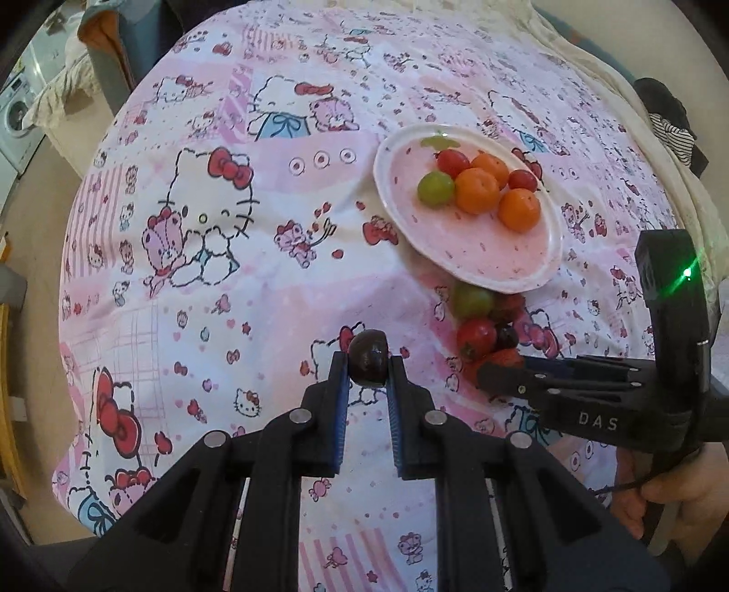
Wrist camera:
3D dist the spot at <346, 244> to the spot at <422, 213>:
0.078 metres.
the spot at <346, 244> depth:
0.205 metres.
shallower of the spot at <214, 249> and the spot at <420, 94>:
The spot at <214, 249>.
